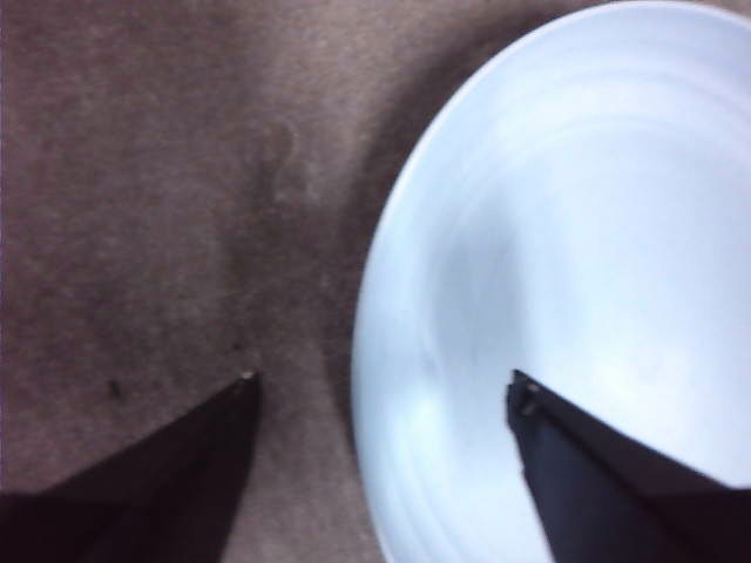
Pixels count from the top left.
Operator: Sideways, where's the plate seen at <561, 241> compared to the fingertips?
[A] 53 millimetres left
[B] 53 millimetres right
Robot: [B] 53 millimetres right
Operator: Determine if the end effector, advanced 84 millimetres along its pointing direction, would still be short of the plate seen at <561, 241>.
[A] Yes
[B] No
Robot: [B] No
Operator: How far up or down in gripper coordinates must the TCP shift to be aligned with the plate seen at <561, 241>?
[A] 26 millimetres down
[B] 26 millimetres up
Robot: [B] 26 millimetres up
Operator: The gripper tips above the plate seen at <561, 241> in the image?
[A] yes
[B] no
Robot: [B] no
